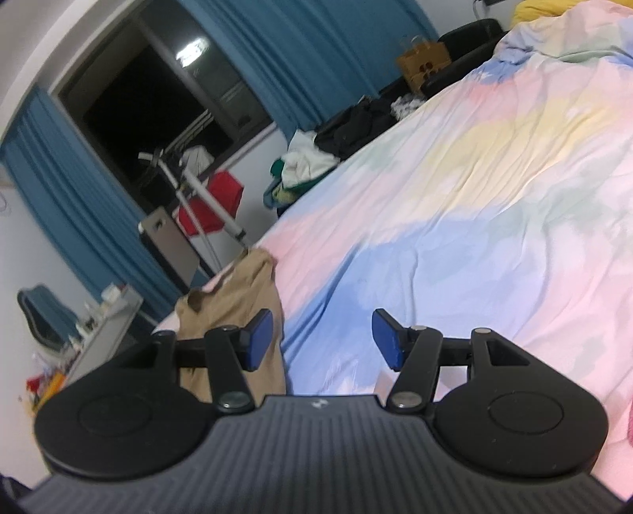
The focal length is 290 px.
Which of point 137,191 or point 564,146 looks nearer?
point 564,146

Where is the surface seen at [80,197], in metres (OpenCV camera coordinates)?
(-1.644, -0.341, 1.472)

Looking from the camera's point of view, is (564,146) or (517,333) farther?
(564,146)

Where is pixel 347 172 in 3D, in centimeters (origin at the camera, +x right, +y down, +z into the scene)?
(6.0, -17.8, 67.9)

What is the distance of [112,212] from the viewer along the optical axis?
1560 millimetres

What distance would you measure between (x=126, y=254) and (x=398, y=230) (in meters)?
1.92

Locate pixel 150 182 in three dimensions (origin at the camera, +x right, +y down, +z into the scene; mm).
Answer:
(-1343, -514, 1981)

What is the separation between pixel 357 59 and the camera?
57.29 inches

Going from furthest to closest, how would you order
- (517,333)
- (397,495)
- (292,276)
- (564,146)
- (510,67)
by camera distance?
(510,67) → (292,276) → (564,146) → (517,333) → (397,495)

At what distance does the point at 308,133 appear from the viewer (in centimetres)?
146.4

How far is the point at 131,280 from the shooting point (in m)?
1.72

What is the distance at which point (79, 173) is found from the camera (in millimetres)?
1409

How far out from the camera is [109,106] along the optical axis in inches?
59.22

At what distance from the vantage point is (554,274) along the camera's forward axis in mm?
195

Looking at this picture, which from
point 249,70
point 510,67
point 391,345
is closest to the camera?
point 391,345

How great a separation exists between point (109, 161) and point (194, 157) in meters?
0.68

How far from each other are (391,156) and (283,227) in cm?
29.0

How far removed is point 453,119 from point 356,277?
0.43 meters

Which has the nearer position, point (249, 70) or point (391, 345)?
point (391, 345)

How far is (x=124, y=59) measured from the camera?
137.0 cm

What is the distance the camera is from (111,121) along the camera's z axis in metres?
1.56

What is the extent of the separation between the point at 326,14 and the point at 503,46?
1.10 m

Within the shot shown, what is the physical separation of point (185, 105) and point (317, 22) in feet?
3.35
